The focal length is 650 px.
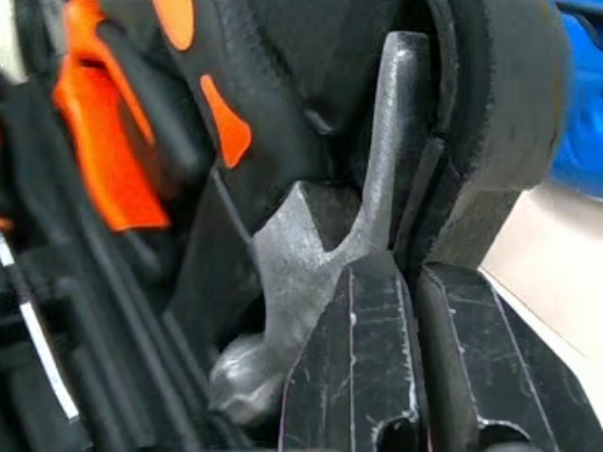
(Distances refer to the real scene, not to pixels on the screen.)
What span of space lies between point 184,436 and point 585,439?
0.129 metres

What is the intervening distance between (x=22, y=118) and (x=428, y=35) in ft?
0.655

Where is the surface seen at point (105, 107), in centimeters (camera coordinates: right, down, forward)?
(-6.2, -3.8, 21.7)

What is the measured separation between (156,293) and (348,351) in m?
0.131

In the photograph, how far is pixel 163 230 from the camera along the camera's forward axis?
192mm

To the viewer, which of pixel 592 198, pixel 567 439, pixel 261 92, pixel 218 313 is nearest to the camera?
pixel 567 439

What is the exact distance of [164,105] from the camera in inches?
7.24

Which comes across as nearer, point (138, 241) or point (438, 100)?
point (438, 100)

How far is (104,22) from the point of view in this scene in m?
0.217

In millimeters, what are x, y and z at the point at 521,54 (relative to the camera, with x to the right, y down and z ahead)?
(33, -26, 96)

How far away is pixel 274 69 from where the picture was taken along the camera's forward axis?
0.139 metres

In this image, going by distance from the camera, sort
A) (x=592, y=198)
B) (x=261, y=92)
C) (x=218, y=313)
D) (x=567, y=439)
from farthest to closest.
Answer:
(x=592, y=198)
(x=218, y=313)
(x=261, y=92)
(x=567, y=439)

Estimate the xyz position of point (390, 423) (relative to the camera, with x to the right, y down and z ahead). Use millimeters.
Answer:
(9, 19, 62)

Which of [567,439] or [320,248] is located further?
[320,248]

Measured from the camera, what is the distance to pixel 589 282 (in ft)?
0.866

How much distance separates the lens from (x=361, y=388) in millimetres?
65

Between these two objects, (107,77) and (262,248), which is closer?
(262,248)

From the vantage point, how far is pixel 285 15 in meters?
0.135

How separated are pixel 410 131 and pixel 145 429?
115mm

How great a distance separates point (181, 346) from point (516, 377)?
130mm

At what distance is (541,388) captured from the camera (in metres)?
0.065

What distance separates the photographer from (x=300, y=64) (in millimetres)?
134
